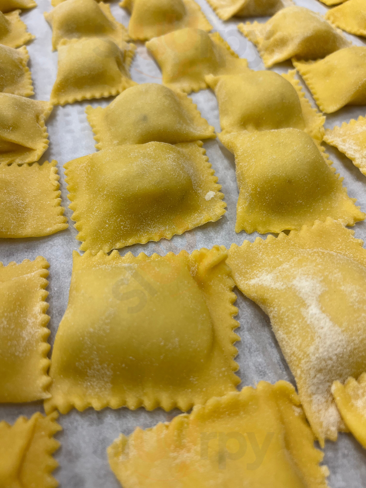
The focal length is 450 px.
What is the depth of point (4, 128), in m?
0.163
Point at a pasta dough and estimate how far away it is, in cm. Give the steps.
Location: (145, 332)
Opposite edges: (50, 370), (234, 297)
Size in the image = sqrt((234 - 50)^2 + (370 - 297)^2) = 198 px
Physical size: about 5.7 cm
Depth = focal length * physical size / size in the image = 450 * 5.7 / 198 = 13.0 cm
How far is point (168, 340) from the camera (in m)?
0.125
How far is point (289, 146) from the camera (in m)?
0.158
